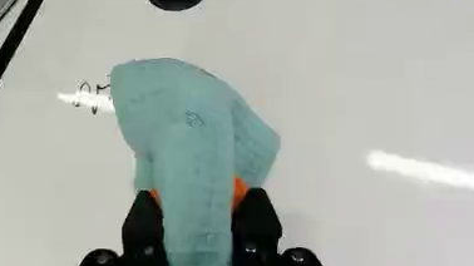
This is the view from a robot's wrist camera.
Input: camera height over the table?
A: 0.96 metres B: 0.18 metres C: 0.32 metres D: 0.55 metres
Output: C
